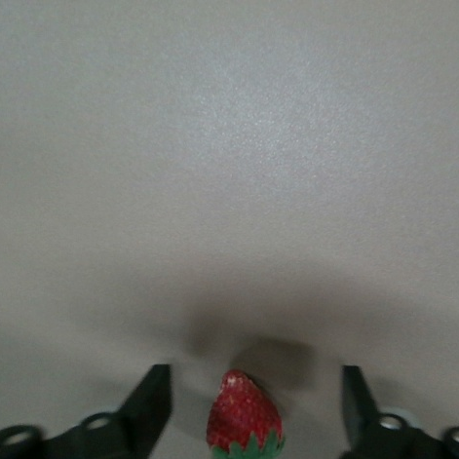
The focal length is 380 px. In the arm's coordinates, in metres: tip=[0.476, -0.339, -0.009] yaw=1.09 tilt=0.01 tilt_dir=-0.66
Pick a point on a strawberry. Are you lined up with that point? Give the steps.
Strawberry: at (245, 434)
Where the gripper would land: (256, 380)
Error right in the image ≈ -0.003 m
Error up in the image ≈ -0.008 m
Image right, in the arm's axes = (cos(yaw), sin(yaw)) = (cos(1.09), sin(1.09)) = (0.462, 0.887)
Image up, in the arm's axes = (-sin(yaw), cos(yaw)) = (-0.887, 0.462)
Move = error right × image right + error up × image up = -0.003 × (0.462, 0.887) + (-0.008) × (-0.887, 0.462) = (0.006, -0.006) m
Goal = tip + move = (0.476, -0.339) + (0.006, -0.006) = (0.482, -0.345) m
Length of the move = √(0.006² + (-0.006)²) = 0.008 m
Lined up (within 0.02 m)? 0.008 < 0.02, so yes
